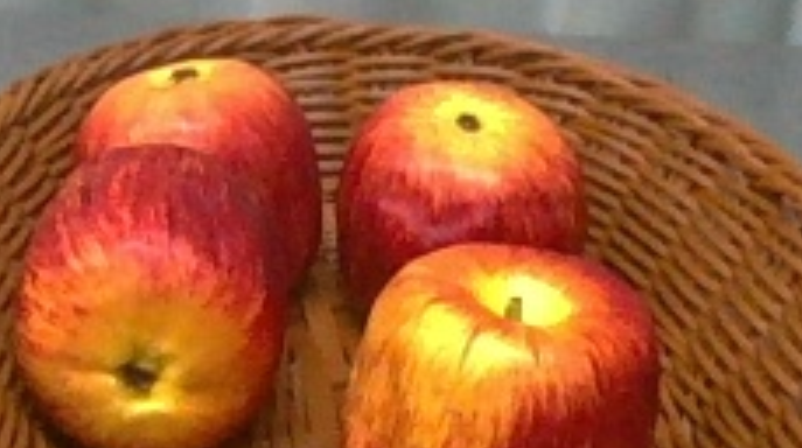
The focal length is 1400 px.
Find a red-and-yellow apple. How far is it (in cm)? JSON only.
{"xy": [502, 407], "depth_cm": 27.8}
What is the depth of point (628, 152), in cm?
42.3
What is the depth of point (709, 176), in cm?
40.0
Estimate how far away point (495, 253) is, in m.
0.314
